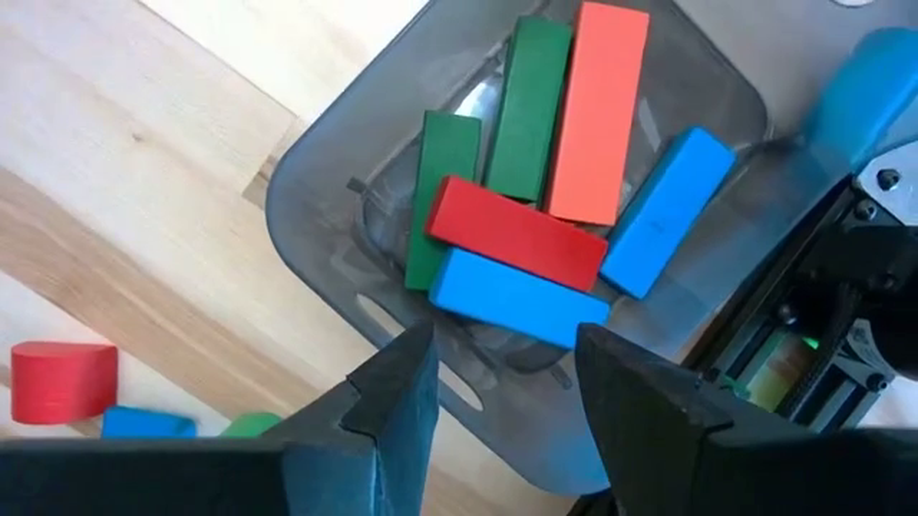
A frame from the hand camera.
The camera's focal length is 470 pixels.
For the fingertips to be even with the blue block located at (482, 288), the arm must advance 0.074 metres.
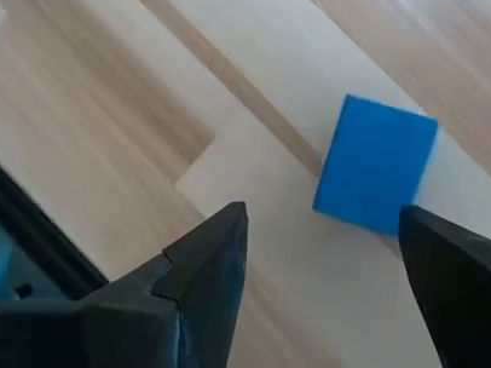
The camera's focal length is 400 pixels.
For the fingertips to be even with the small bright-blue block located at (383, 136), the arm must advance 0.020 metres.
